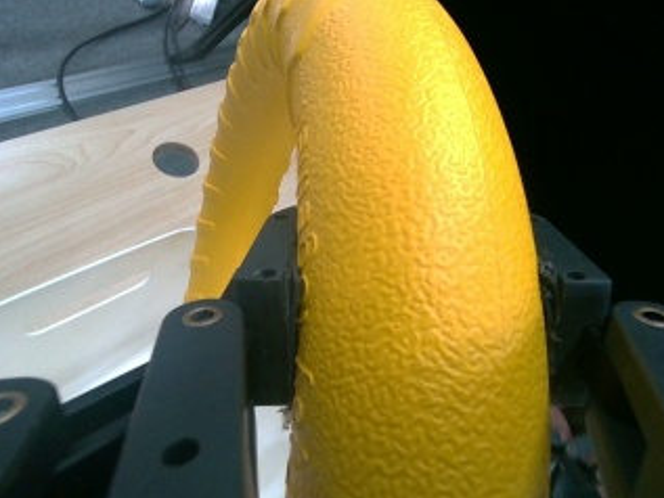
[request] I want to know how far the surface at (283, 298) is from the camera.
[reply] Around 7.7 centimeters.
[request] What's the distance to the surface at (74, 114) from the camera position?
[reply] Around 129.4 centimeters.
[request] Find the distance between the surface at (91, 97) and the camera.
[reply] Around 134.6 centimeters.
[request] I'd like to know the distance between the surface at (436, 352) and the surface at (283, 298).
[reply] Around 2.7 centimeters.
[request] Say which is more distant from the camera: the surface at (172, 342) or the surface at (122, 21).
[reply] The surface at (122, 21).
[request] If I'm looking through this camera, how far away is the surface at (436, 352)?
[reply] Around 6.6 centimeters.
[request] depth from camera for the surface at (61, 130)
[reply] Around 49.3 centimeters.
